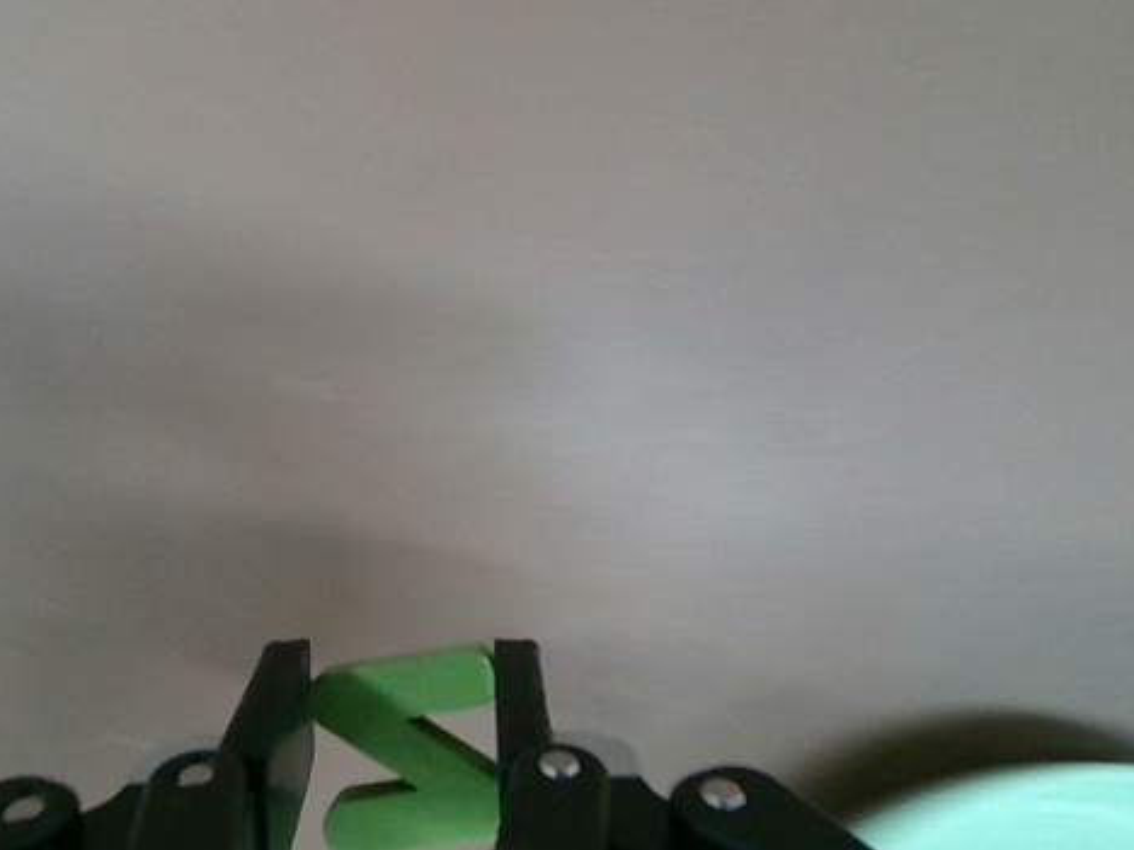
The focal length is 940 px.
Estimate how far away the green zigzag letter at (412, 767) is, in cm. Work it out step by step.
Physical size ~ 3.1 cm
Endpoints: (397, 656), (423, 848)
Apparent size = sqrt((423 - 397)**2 + (848 - 656)**2) = 194 px
Distance = focal length * physical size / apparent size = 940 * 3.1 / 194 = 15.0 cm
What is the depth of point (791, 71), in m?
0.228
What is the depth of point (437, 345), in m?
0.222
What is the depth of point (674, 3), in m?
0.228
